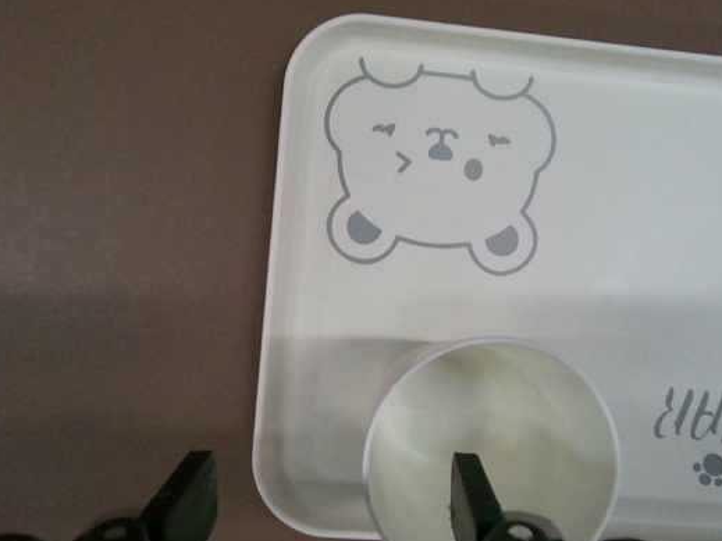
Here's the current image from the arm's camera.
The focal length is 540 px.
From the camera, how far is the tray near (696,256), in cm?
24.5 cm or so.

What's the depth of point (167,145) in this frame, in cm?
Estimated at 23.7 cm.

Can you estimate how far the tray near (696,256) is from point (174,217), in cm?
Best guess: 23.6 cm.

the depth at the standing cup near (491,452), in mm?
I'd say 234 mm.

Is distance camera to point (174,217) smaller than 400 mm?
yes

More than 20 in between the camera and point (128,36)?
no

